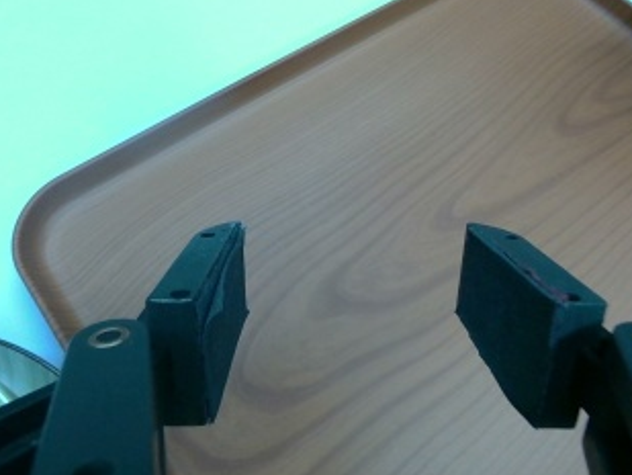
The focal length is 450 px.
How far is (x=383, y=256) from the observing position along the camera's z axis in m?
0.211

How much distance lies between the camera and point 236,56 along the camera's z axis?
254 millimetres

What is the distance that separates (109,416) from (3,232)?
18.7 centimetres

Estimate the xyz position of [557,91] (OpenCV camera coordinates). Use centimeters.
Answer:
(14.4, -8.7, 26.5)

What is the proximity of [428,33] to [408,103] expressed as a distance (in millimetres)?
58

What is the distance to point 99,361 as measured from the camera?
0.063 m

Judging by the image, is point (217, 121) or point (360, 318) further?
point (217, 121)

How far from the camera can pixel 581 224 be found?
0.229m

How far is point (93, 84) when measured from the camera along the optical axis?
0.770 ft

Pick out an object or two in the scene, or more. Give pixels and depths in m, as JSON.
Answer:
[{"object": "wooden tray", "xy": [410, 183], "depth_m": 0.229}]

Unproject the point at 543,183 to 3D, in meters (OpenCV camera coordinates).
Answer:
(0.121, -0.029, 0.237)

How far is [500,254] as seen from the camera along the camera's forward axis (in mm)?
87

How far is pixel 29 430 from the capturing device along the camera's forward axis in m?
0.065

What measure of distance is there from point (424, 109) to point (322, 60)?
65mm

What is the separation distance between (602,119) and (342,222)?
0.172 meters

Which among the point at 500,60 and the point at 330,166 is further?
the point at 500,60

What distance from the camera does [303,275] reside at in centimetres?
20.3

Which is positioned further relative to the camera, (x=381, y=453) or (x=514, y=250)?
(x=381, y=453)
